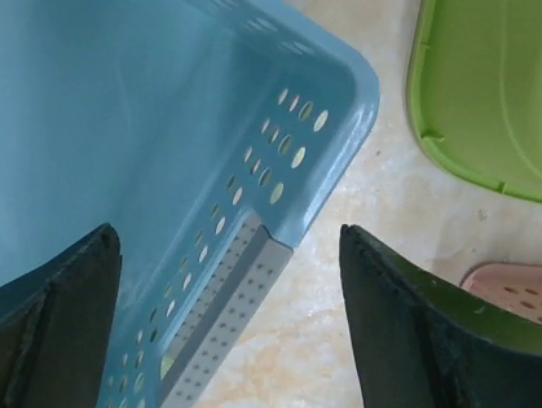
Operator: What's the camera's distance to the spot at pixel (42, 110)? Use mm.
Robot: About 225 mm from the camera.
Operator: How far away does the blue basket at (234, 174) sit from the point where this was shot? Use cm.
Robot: About 22.7 cm.
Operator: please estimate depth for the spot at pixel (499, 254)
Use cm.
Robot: Close to 33.7 cm.
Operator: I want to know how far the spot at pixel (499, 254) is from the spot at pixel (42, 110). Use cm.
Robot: Just about 28.6 cm.
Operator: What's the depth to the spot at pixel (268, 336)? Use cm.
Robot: Looks like 32.6 cm.
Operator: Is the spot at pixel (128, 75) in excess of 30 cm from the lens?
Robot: nope
